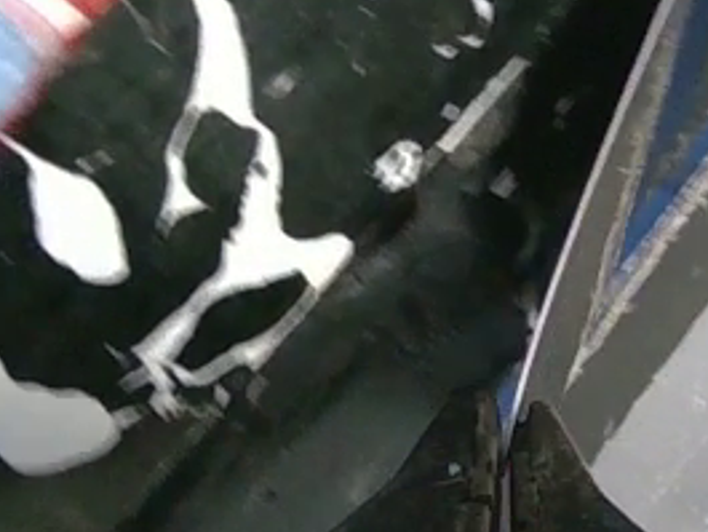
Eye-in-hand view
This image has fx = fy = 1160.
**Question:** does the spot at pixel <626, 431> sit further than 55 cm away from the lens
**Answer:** No.

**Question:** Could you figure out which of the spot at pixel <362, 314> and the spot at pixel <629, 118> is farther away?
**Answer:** spot at pixel <629, 118>

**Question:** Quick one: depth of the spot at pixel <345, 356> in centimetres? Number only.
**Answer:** 14.4

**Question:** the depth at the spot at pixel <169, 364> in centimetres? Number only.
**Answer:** 11.9

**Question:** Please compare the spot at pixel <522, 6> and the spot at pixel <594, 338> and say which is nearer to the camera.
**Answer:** spot at pixel <522, 6>

